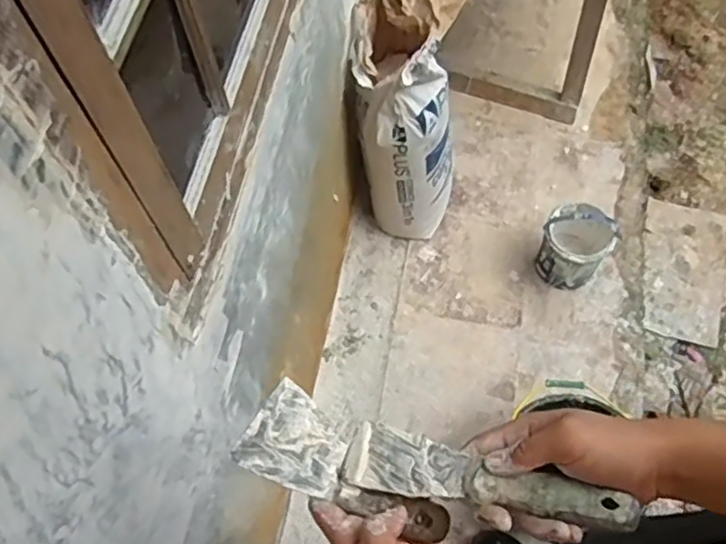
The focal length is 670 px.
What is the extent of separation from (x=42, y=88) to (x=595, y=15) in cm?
155.6

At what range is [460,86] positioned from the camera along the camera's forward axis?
1.910 meters

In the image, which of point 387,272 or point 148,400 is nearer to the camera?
point 148,400

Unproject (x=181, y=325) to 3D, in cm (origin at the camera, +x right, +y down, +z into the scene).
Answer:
(-19.7, 6.0, 73.3)

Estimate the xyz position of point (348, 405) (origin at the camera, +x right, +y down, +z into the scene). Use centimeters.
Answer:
(-3.1, 30.6, 150.7)

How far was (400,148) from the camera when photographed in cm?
140.4

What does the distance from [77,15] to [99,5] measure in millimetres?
45

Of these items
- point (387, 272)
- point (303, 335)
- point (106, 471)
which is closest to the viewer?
point (106, 471)

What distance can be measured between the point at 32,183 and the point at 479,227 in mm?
1377

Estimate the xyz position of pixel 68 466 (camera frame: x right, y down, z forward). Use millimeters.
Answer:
(-236, 157, 537)

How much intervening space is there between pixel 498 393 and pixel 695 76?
1.331 m

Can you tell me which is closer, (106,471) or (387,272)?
(106,471)

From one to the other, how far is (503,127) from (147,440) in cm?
145.5

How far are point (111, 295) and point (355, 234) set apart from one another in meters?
1.168

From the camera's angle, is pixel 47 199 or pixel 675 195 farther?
pixel 675 195

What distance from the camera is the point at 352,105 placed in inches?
55.80

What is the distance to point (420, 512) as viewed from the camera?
0.470 m

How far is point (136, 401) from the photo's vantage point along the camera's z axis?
0.646 m

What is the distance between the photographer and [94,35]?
510 mm

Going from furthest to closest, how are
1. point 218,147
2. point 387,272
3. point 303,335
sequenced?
1. point 387,272
2. point 303,335
3. point 218,147

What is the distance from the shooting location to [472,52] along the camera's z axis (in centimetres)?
198.7

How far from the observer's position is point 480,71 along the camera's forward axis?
192.8 cm

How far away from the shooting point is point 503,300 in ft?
5.320
